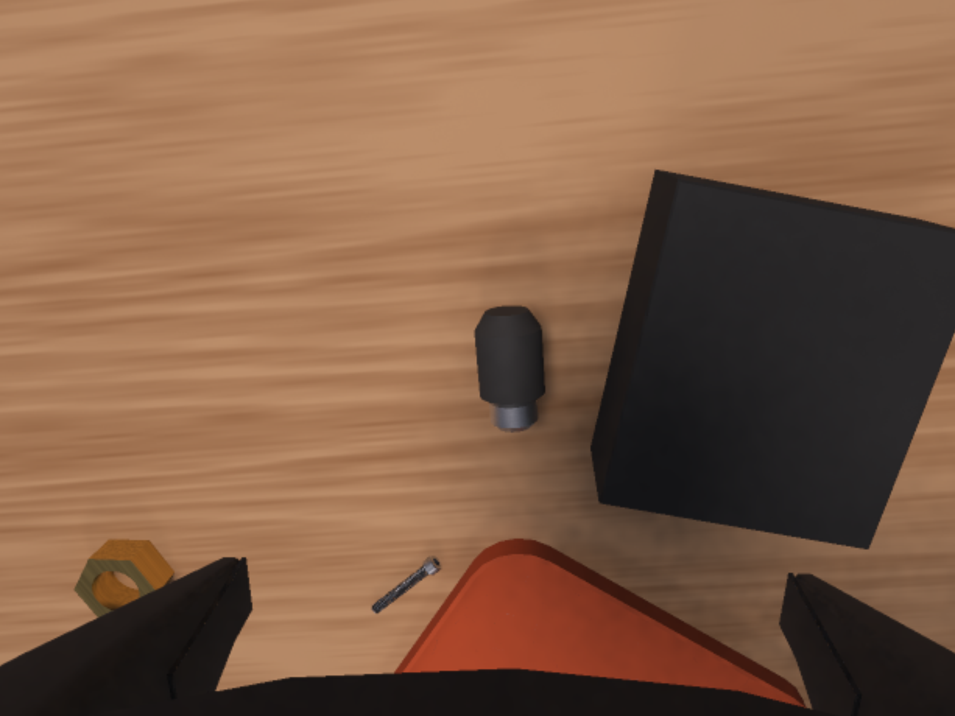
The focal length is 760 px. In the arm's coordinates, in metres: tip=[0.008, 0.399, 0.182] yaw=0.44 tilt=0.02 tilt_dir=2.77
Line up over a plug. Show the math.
Plug: at (510, 366)
Going straight down, the gripper lands at: (531, 273)
Gap right in the image: about -0.007 m
Gap up in the image: about -0.030 m
Image right, in the arm's axes = (cos(yaw), sin(yaw)) = (cos(0.44), sin(0.44)) = (0.905, 0.426)
Image up, in the arm's axes = (-sin(yaw), cos(yaw)) = (-0.426, 0.905)
Move = gap right * image right + gap up * image up = -0.007 * (0.905, 0.426) + (-0.030) * (-0.426, 0.905) = (0.006, -0.030) m
New position = tip + move = (0.008, 0.399) + (0.006, -0.030) = (0.014, 0.369) m
Distance to move = sqrt(0.006^2 + (-0.030)^2) = 0.031 m
Lined up before the move (within 0.02 m)? 0.031 >= 0.02, so no
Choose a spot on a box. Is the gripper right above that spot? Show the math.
Box: at (775, 358)
Going straight down, the gripper lands at: (531, 273)
Gap right in the image: about 0.081 m
Gap up in the image: about -0.016 m
Image right, in the arm's axes = (cos(yaw), sin(yaw)) = (cos(0.44), sin(0.44)) = (0.905, 0.426)
Image up, in the arm's axes = (-sin(yaw), cos(yaw)) = (-0.426, 0.905)
Move = gap right * image right + gap up * image up = 0.081 * (0.905, 0.426) + (-0.016) * (-0.426, 0.905) = (0.080, 0.020) m
New position = tip + move = (0.008, 0.399) + (0.080, 0.020) = (0.088, 0.419) m
Distance to move = sqrt(0.080^2 + 0.020^2) = 0.082 m
Lined up (within 0.02 m)? 0.082 >= 0.02, so no
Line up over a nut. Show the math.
Nut: at (126, 561)
Going straight down, the gripper lands at: (531, 273)
Gap right in the image: about -0.170 m
Gap up in the image: about -0.126 m
Image right, in the arm's axes = (cos(yaw), sin(yaw)) = (cos(0.44), sin(0.44)) = (0.905, 0.426)
Image up, in the arm's axes = (-sin(yaw), cos(yaw)) = (-0.426, 0.905)
Move = gap right * image right + gap up * image up = -0.170 * (0.905, 0.426) + (-0.126) * (-0.426, 0.905) = (-0.100, -0.186) m
New position = tip + move = (0.008, 0.399) + (-0.100, -0.186) = (-0.092, 0.213) m
Distance to move = sqrt((-0.100)^2 + (-0.186)^2) = 0.211 m
Lined up before the move (within 0.02 m)? 0.211 >= 0.02, so no
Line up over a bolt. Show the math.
Bolt: at (408, 582)
Going straight down, the gripper lands at: (531, 273)
Gap right in the image: about -0.051 m
Gap up in the image: about -0.139 m
Image right, in the arm's axes = (cos(yaw), sin(yaw)) = (cos(0.44), sin(0.44)) = (0.905, 0.426)
Image up, in the arm's axes = (-sin(yaw), cos(yaw)) = (-0.426, 0.905)
Move = gap right * image right + gap up * image up = -0.051 * (0.905, 0.426) + (-0.139) * (-0.426, 0.905) = (0.013, -0.148) m
New position = tip + move = (0.008, 0.399) + (0.013, -0.148) = (0.021, 0.251) m
Distance to move = sqrt(0.013^2 + (-0.148)^2) = 0.149 m
Lined up before the move (within 0.02 m)? 0.149 >= 0.02, so no
